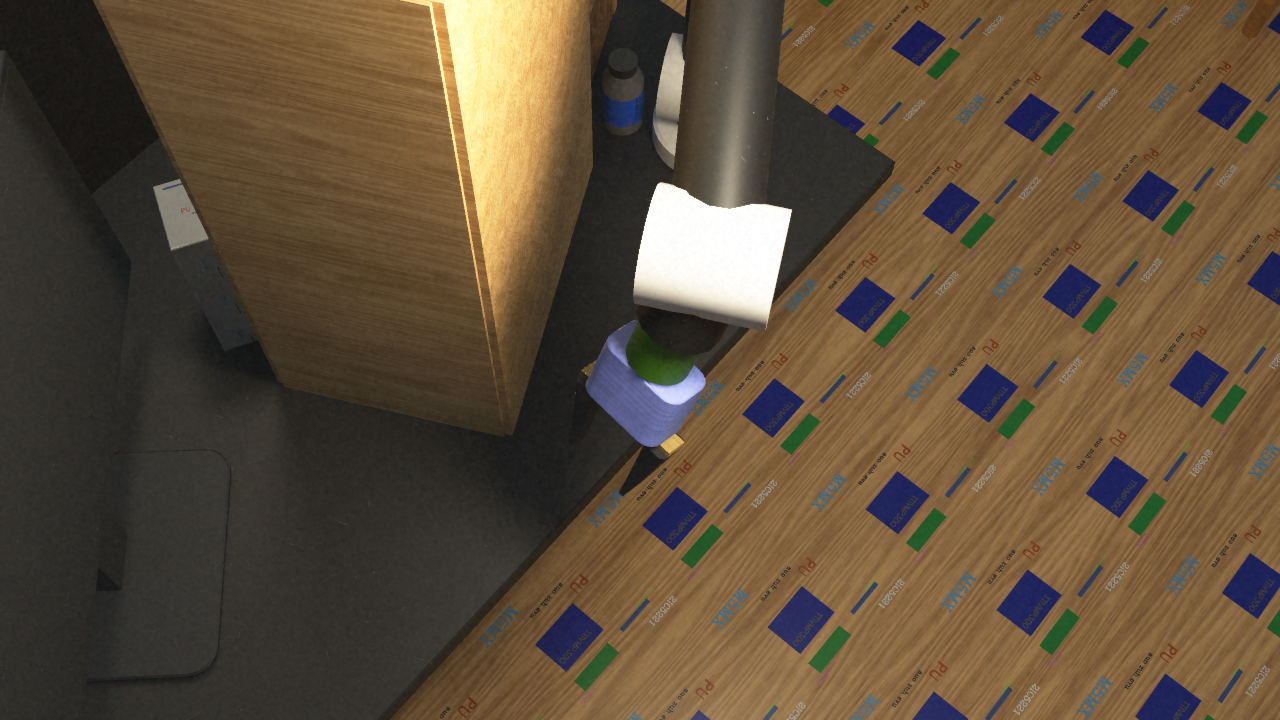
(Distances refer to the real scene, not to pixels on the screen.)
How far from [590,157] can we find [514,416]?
29.8 centimetres

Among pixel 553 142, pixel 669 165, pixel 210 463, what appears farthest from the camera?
pixel 669 165

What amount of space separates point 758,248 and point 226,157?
0.393m

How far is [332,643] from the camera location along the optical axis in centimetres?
136.9

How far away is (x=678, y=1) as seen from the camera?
8.025 feet

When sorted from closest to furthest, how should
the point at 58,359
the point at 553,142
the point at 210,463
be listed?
the point at 58,359 < the point at 553,142 < the point at 210,463

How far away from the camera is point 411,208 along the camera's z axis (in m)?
1.091

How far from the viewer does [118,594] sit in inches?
54.13

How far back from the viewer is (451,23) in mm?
896

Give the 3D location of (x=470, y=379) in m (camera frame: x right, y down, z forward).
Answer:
(-0.153, 0.018, 1.350)

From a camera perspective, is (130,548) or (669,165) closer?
(130,548)

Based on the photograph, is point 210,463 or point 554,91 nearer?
point 554,91

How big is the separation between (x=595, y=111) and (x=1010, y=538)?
0.874 metres

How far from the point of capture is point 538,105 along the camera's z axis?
1221 millimetres

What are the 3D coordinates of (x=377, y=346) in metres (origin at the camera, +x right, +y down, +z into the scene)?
(-0.233, -0.012, 1.333)

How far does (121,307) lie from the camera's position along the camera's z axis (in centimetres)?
137.6

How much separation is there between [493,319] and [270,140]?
0.259m

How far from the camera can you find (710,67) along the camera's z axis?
1.054 m

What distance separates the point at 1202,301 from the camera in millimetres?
2222

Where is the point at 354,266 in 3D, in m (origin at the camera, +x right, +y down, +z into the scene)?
(-0.228, -0.075, 1.199)

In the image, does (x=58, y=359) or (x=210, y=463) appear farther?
(x=210, y=463)

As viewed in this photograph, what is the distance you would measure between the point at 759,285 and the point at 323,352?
1.690 ft

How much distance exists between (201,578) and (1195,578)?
133.5cm
